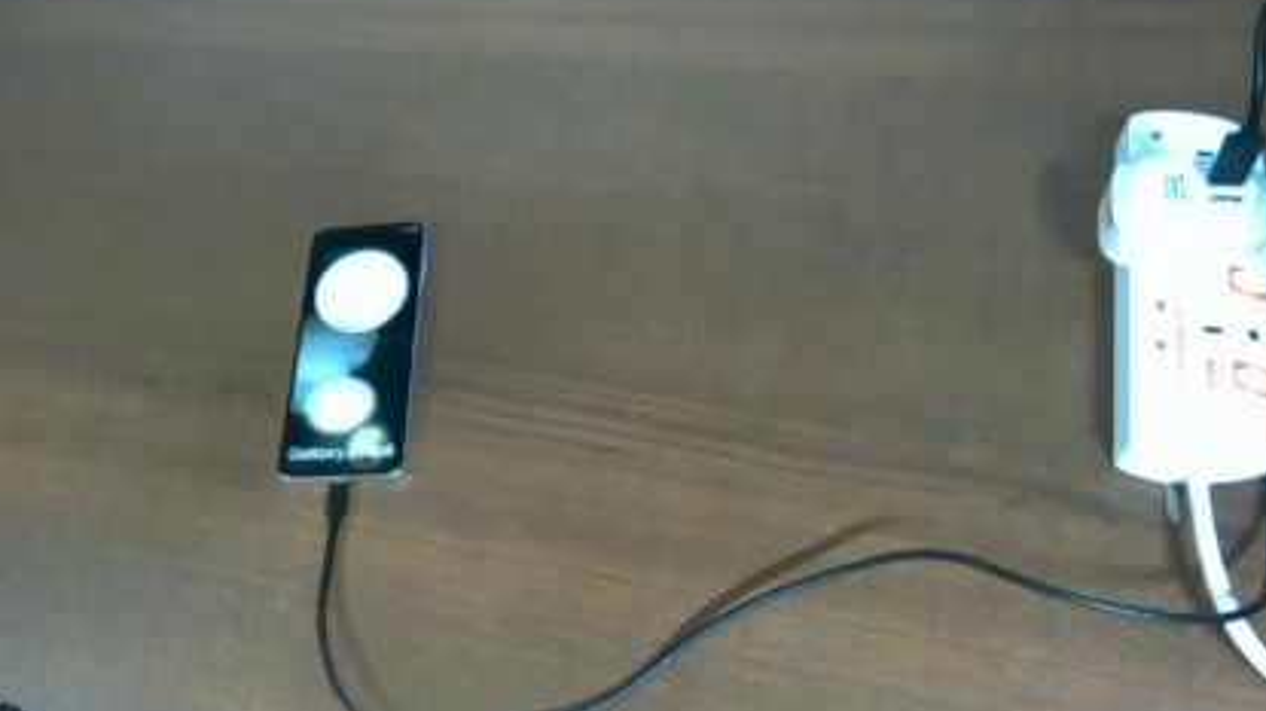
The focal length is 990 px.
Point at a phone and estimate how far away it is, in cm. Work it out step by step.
Pixel: (346, 410)
Edge pixels: (297, 345), (413, 359)
Span in pixels = √((413 - 297)² + (359 - 345)²) = 117 px
Physical span ≈ 7.0 cm
Distance from the camera = focal length · physical span / span in pixels = 990 · 7.0 / 117 = 59.2 cm
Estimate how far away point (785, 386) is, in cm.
51.7
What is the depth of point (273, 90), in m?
0.690
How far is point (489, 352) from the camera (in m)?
0.556
